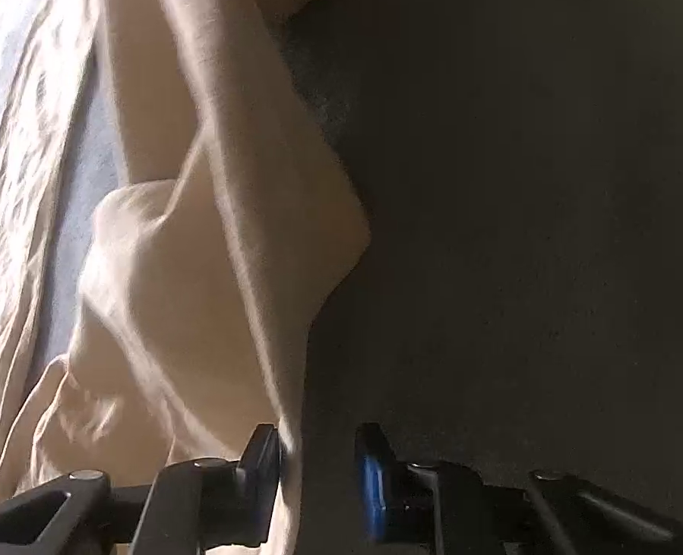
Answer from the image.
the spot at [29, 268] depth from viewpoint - 28.0 centimeters
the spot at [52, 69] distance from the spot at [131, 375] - 22.9 centimeters
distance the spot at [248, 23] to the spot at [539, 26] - 6.0 centimeters
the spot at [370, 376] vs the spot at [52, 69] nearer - the spot at [370, 376]
